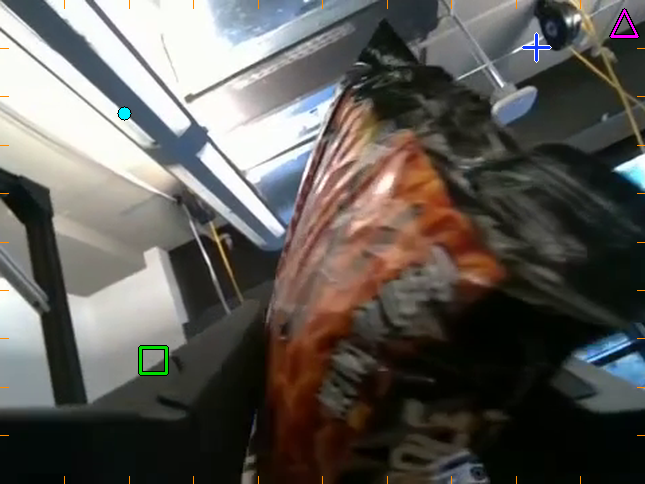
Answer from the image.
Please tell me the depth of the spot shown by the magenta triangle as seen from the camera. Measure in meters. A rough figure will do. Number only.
3.2
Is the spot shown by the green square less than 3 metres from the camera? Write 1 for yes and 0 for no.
0
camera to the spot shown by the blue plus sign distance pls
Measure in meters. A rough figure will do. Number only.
3.3
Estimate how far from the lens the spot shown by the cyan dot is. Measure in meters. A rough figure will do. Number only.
1.3
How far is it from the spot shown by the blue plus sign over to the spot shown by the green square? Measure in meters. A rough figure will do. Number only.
4.0
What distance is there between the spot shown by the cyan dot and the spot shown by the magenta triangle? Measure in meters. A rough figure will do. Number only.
3.7
